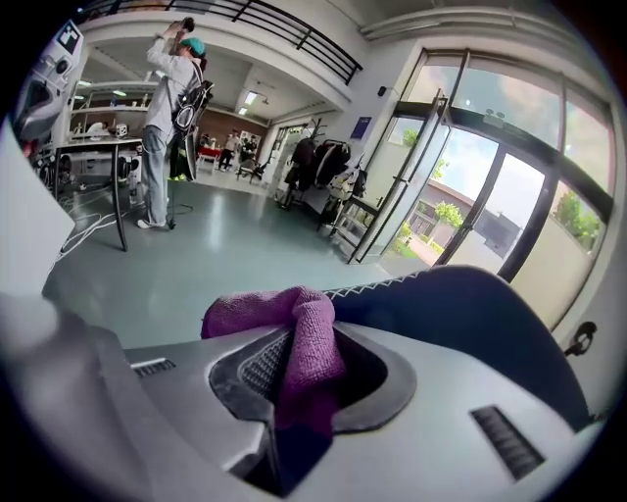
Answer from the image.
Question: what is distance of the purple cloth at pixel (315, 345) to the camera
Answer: approx. 78 millimeters

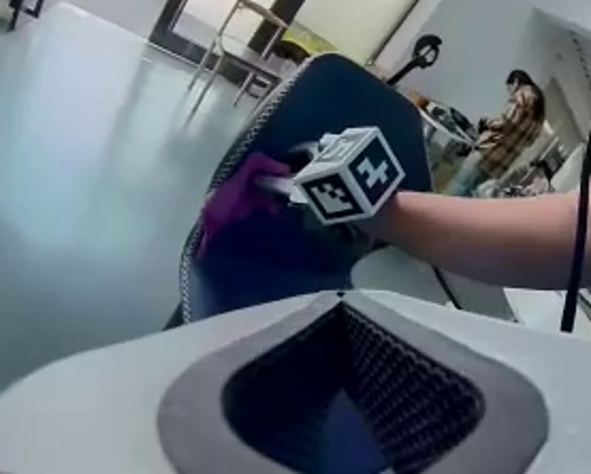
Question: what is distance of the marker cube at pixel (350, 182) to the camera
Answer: approx. 304 millimeters

